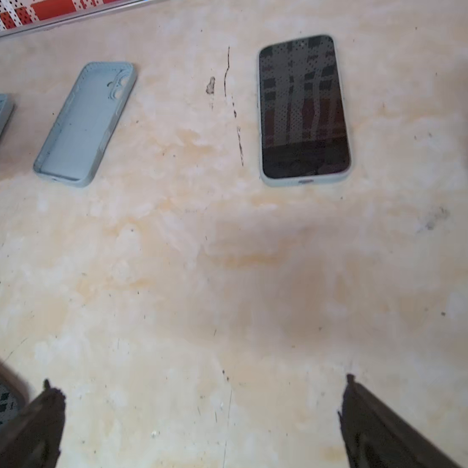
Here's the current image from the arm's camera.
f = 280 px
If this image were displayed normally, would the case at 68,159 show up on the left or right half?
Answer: left
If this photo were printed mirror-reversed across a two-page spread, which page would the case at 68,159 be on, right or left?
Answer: right
